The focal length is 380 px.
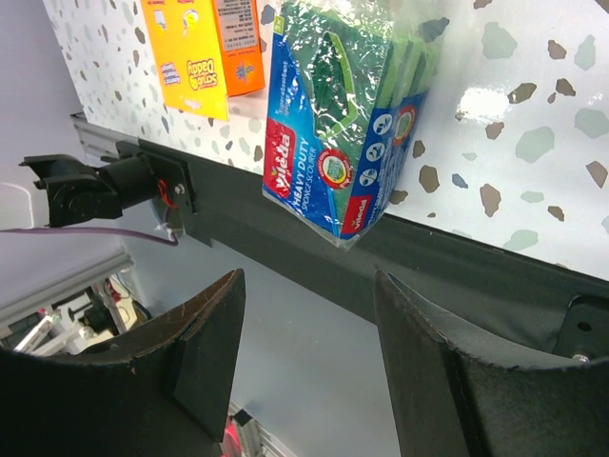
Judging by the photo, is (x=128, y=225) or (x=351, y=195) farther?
(x=128, y=225)

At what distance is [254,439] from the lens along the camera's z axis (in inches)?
28.94

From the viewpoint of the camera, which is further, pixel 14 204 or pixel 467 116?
pixel 14 204

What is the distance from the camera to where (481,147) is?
0.22 m

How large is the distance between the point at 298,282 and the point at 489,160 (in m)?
0.24

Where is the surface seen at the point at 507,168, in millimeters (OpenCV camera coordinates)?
(111, -37, 212)

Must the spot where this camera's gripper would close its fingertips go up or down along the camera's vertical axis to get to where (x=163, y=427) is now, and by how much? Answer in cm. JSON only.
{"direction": "down", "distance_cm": 1.9}

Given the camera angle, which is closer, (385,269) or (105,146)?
(385,269)

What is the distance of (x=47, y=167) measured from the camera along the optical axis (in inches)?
16.91

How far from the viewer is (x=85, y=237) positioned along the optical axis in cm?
75.5

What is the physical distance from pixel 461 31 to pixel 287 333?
14.49 inches

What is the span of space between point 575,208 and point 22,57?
78.5 cm

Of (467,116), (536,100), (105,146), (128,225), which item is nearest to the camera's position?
(536,100)

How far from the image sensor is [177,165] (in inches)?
18.19

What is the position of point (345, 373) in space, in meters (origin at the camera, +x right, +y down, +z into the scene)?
(0.037, 0.152, 0.409)

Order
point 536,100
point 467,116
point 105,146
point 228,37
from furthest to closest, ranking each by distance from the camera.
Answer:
1. point 105,146
2. point 228,37
3. point 467,116
4. point 536,100

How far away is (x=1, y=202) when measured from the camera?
380 mm

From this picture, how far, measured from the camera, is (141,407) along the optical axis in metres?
0.06

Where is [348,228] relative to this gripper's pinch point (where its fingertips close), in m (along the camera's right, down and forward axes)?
(0.025, -0.022, 0.090)

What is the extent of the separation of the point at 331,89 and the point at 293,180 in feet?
0.23

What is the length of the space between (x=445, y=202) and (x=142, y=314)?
0.75 m

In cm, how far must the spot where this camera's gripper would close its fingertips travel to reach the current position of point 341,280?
20.2

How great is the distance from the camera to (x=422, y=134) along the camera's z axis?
0.24 metres

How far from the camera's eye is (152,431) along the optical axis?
6.7 centimetres

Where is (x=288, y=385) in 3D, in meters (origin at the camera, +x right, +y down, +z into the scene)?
(-0.033, 0.212, 0.525)

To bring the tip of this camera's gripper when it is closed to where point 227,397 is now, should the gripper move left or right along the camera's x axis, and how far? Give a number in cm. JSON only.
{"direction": "left", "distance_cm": 2.6}

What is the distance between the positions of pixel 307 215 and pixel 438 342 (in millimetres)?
180
